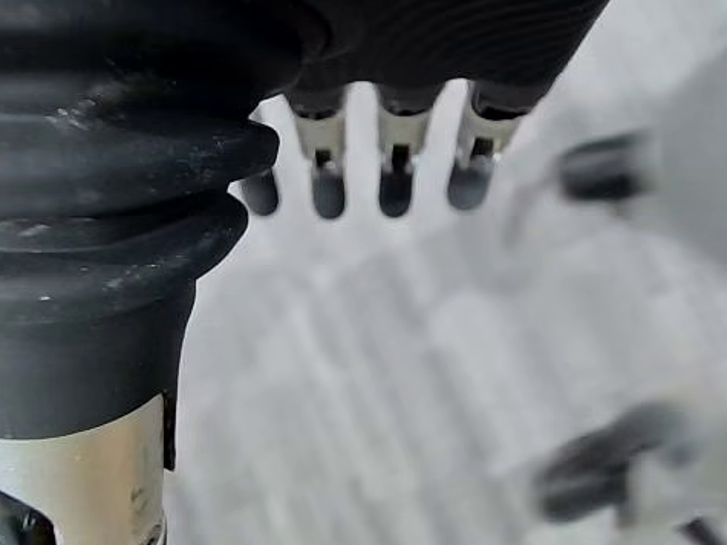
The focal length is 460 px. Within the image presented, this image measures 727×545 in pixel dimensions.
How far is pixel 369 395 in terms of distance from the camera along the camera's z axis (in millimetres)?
632

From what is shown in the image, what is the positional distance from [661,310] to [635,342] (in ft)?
0.154

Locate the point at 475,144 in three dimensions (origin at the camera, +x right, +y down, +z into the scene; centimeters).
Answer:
(3.4, -3.9, 14.3)

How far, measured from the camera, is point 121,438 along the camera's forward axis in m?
0.074

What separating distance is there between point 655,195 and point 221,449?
2.160 ft

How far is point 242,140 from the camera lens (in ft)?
0.194

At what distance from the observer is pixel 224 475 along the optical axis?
682 millimetres

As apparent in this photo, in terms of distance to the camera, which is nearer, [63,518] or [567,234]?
[63,518]

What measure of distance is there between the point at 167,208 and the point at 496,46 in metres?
0.063

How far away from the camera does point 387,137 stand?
142 millimetres

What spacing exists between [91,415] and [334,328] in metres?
0.562

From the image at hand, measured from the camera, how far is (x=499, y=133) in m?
0.135

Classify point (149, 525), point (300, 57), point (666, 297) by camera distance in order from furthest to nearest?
point (666, 297) > point (149, 525) > point (300, 57)

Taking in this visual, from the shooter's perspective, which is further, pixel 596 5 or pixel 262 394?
pixel 262 394

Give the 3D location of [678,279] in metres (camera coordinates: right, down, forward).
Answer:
(0.361, 0.007, 0.553)

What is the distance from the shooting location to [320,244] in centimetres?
61.3

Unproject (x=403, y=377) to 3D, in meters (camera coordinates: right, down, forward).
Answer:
(0.053, 0.139, 0.621)

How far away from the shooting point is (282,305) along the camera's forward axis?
24.93 inches

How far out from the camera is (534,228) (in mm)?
571

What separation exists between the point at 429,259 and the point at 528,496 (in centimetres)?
33.0

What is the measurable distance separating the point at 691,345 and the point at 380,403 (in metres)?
0.374

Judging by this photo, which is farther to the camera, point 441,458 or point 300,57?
point 441,458

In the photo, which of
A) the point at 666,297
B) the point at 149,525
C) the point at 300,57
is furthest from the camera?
the point at 666,297
